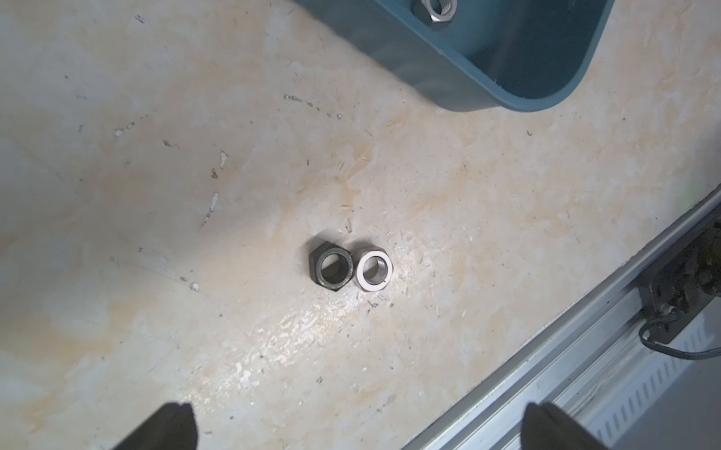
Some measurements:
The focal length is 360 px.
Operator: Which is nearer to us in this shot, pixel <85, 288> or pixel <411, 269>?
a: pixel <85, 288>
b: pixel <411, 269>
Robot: a
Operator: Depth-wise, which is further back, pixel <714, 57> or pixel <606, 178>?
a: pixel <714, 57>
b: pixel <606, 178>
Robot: a
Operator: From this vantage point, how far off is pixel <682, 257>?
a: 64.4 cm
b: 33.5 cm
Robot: b
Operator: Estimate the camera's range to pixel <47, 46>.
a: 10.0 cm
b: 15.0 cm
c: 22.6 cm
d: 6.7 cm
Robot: b
